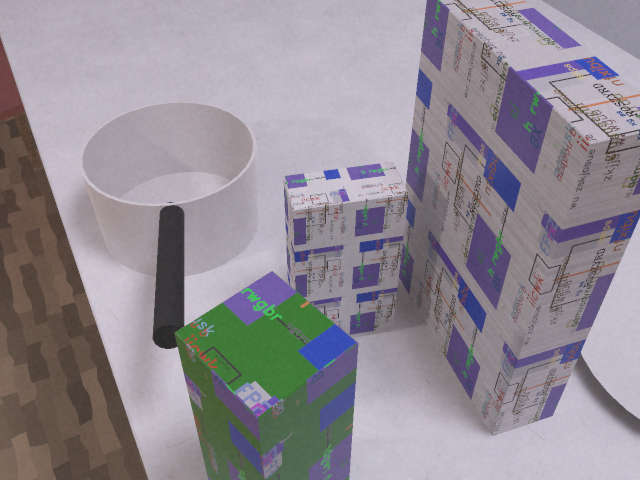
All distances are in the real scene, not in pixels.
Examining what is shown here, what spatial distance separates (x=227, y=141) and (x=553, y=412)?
42.3 centimetres

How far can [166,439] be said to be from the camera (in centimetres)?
54.6

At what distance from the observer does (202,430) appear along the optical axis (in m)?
0.426

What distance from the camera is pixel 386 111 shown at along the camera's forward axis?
0.885 m

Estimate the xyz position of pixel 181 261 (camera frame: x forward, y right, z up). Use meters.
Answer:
(0.542, -0.110, -0.017)

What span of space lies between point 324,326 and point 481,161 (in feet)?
0.565

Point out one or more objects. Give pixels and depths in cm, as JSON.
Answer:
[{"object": "pot", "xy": [173, 170], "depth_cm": 78.2}]

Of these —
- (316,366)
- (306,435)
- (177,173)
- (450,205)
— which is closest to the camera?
(316,366)

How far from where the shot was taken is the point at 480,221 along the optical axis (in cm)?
48.3

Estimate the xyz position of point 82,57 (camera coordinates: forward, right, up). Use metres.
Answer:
(0.984, -0.342, 0.262)

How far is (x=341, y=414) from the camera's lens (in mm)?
399

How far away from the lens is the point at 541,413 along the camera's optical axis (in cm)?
55.0

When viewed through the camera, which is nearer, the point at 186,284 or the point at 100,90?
the point at 186,284

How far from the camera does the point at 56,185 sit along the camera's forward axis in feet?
2.542

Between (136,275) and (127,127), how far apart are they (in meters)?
0.162

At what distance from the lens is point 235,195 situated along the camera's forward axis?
0.642 m

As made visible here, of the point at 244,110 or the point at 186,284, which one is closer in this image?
the point at 186,284

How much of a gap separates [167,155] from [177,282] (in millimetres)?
290
